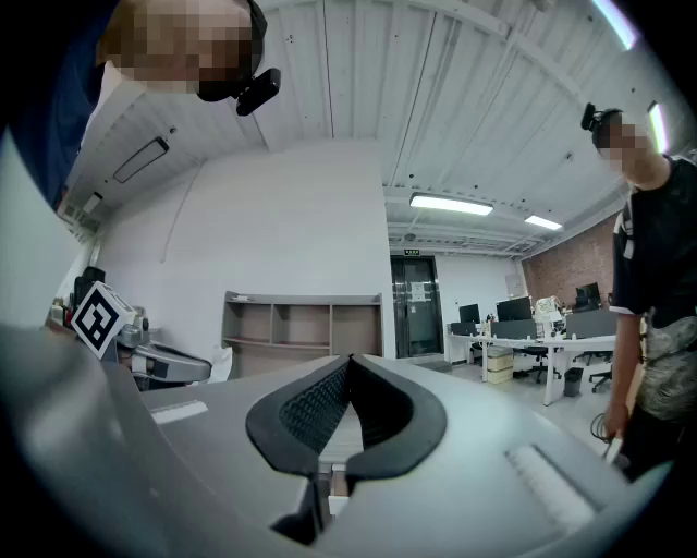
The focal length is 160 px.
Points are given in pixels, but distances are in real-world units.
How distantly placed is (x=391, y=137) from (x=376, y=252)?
1385mm

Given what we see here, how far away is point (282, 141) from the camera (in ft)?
4.503

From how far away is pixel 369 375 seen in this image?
87 millimetres

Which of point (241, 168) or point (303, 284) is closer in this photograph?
point (303, 284)

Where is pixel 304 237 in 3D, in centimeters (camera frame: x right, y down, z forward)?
(-31.3, -25.1, 105.4)

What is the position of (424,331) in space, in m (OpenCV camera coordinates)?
(1.700, 1.335, 3.559)

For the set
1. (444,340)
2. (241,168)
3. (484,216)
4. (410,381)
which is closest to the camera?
(410,381)

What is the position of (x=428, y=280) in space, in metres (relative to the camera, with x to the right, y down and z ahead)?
(1.918, 0.144, 3.880)

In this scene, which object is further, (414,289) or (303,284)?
(414,289)

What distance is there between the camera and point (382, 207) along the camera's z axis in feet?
3.701

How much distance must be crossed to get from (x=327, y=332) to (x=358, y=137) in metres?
1.809

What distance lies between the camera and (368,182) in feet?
3.932

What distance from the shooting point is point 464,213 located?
2.538m

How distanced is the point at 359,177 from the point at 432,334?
370.0cm

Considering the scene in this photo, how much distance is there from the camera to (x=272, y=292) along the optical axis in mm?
950

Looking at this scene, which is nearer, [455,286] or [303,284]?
[303,284]

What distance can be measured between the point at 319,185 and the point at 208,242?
997 mm

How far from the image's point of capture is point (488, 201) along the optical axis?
7.108ft

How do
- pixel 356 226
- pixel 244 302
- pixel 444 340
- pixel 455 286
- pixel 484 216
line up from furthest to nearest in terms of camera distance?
1. pixel 455 286
2. pixel 444 340
3. pixel 484 216
4. pixel 356 226
5. pixel 244 302

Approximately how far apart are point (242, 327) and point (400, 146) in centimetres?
221.8

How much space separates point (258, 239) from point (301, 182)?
0.572m

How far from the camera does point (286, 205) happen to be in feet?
3.708

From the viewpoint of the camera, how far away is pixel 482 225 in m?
2.824
